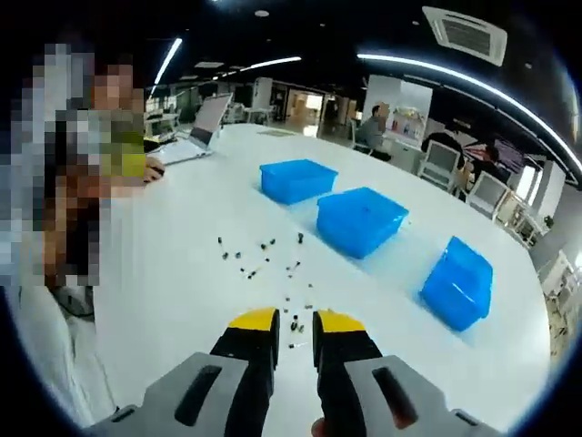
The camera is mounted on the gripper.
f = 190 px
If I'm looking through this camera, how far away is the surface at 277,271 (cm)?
The camera is 26.0 centimetres from the surface at 277,271.
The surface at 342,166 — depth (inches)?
Looks like 28.5 inches.
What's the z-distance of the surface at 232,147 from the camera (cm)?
It's about 79.1 centimetres away.
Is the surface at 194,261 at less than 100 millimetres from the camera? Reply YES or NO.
NO
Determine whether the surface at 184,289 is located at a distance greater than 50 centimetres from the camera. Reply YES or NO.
NO
